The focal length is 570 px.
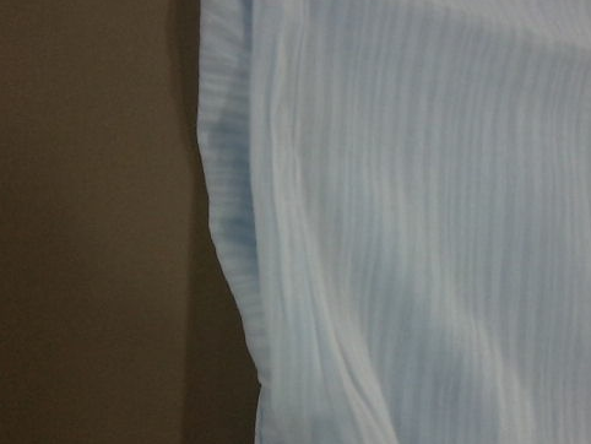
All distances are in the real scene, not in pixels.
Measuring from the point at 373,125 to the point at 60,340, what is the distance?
4.41 inches

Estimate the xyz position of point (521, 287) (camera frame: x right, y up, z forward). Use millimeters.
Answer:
(74, -21, 182)

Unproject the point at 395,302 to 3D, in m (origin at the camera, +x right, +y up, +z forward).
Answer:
(0.031, -0.025, 0.173)

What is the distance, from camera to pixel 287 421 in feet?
0.484

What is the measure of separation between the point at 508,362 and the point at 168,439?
0.108 metres

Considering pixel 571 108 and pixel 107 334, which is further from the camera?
pixel 571 108

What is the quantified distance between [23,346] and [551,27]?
0.628ft

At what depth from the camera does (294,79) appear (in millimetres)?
171

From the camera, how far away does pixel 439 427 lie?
0.563 feet

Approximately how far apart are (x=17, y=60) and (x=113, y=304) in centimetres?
7.6

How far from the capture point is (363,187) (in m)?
0.174

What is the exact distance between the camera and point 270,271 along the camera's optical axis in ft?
0.526

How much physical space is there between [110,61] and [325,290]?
9.2cm

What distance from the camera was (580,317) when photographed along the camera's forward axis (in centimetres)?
18.3

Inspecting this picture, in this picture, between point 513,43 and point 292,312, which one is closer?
point 292,312

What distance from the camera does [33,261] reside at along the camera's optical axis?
6.55 inches

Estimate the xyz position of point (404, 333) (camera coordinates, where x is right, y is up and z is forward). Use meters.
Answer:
(0.033, -0.034, 0.173)

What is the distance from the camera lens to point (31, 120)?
0.169 metres

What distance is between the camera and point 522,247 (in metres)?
0.183

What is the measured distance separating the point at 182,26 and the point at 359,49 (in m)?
0.054
